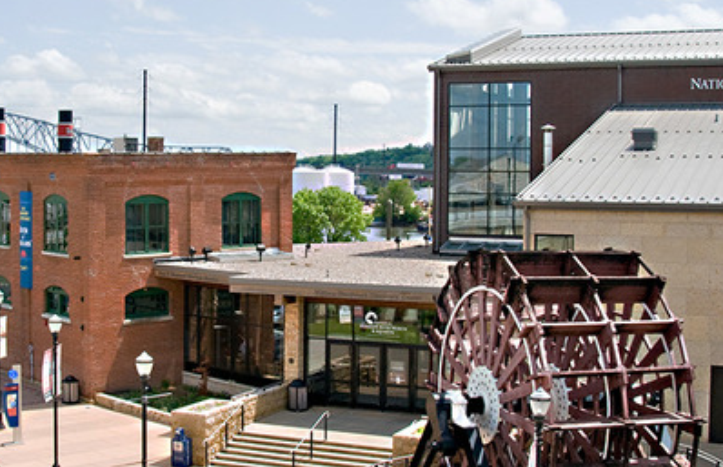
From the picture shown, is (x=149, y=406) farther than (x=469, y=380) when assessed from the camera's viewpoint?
Yes

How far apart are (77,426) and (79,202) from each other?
24.6 ft

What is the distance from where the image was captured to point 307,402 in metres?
33.1

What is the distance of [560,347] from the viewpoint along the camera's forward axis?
24204 millimetres

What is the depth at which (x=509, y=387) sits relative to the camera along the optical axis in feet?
73.0

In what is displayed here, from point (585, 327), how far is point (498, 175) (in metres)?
20.6

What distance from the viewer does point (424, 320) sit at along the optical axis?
32432 millimetres

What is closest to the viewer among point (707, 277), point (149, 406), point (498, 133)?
point (707, 277)

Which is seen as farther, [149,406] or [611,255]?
[149,406]

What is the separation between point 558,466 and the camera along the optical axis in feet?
69.1

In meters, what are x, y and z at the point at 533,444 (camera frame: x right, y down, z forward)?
(2.89, 3.57, 19.28)

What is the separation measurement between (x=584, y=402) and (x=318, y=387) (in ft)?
35.5

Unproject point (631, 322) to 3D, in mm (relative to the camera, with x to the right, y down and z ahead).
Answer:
(5177, 1707, 21955)

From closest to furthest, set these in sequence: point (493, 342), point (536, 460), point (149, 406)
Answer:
point (536, 460), point (493, 342), point (149, 406)

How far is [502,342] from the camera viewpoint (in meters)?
22.6

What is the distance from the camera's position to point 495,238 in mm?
42431

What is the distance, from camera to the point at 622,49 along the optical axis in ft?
135

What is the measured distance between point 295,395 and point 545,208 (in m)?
9.04

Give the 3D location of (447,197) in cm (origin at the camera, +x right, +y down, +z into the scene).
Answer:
(328, -140, 4302)

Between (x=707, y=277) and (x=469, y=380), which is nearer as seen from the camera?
(x=469, y=380)

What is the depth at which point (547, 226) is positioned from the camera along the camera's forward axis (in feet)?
103

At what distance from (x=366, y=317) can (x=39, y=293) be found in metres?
12.4

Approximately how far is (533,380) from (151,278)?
19799mm
